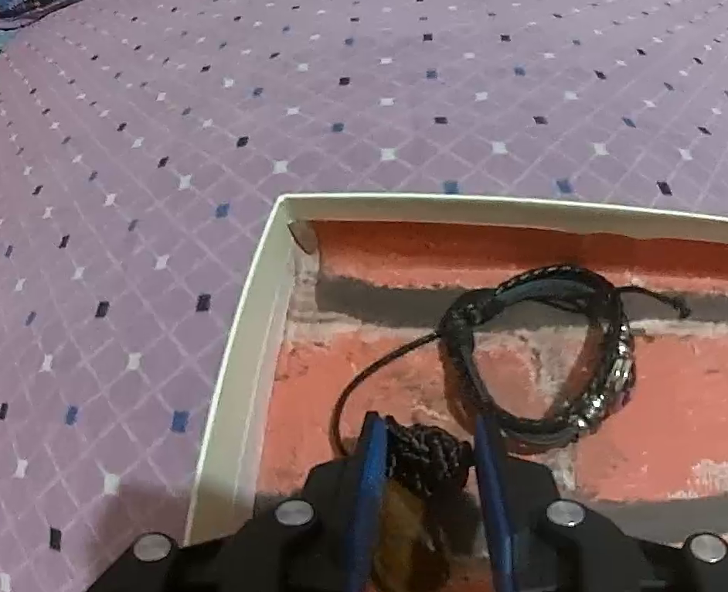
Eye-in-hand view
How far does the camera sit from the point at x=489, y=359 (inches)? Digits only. 6.2
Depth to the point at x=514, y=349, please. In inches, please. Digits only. 6.2
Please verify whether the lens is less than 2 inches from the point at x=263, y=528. no
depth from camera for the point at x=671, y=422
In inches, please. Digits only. 5.3
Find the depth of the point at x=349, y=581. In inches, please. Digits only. 2.5
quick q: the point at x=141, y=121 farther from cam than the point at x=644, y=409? yes
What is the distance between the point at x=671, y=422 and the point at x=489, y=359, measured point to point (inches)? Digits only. 2.7
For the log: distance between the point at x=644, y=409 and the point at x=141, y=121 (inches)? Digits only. 13.0
